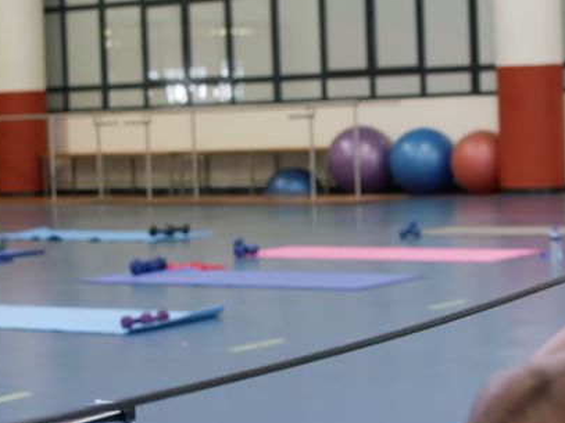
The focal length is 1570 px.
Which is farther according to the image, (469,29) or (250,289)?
(469,29)

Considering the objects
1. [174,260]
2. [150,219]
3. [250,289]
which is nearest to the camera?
[250,289]

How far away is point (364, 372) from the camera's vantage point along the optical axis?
170 inches

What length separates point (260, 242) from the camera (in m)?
9.45

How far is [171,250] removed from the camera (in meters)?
9.19

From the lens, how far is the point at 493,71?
14668mm

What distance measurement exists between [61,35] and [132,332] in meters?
12.2

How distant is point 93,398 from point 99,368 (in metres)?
0.54

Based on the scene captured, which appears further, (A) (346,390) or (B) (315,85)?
(B) (315,85)

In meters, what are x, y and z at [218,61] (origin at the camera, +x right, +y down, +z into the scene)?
(-0.66, -1.55, 16.34)

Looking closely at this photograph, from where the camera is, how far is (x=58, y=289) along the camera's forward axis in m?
7.12

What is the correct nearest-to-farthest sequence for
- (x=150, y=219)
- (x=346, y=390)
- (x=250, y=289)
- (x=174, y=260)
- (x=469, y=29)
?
(x=346, y=390)
(x=250, y=289)
(x=174, y=260)
(x=150, y=219)
(x=469, y=29)

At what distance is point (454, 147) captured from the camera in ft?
47.3

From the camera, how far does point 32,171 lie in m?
17.0

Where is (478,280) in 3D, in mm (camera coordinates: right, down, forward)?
(834, 297, 6652)

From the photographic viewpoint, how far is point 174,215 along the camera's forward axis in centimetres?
1283

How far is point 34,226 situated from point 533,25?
481 centimetres

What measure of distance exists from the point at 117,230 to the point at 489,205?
3141 millimetres

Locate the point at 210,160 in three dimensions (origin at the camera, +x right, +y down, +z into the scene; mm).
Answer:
(-748, -536, 16465)

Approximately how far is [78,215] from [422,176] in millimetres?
3130

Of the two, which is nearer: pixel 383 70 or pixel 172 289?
pixel 172 289

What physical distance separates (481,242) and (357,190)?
5212mm

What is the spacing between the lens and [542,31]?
45.1ft
